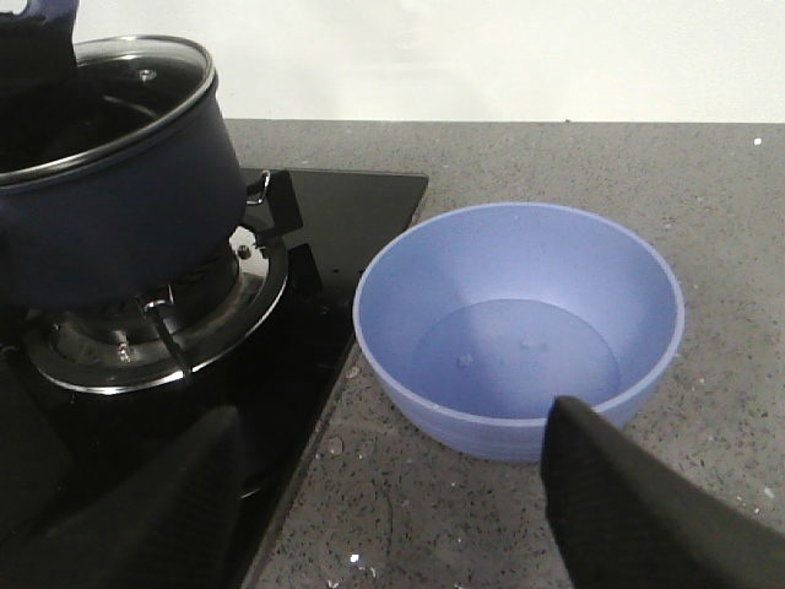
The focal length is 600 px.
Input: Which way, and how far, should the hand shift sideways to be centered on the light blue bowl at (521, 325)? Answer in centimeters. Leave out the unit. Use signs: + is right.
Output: +7.4
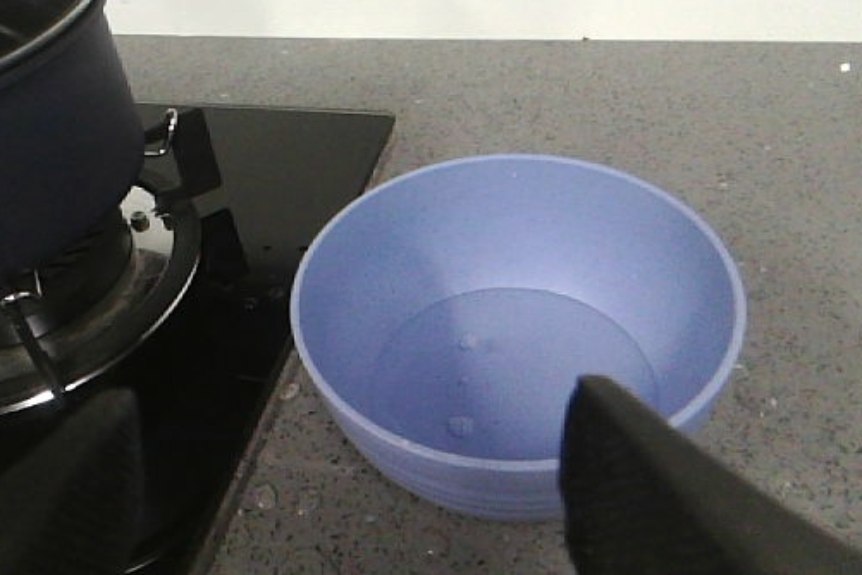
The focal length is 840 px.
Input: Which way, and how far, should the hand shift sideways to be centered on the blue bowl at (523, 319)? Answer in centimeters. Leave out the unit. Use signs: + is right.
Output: +7.1
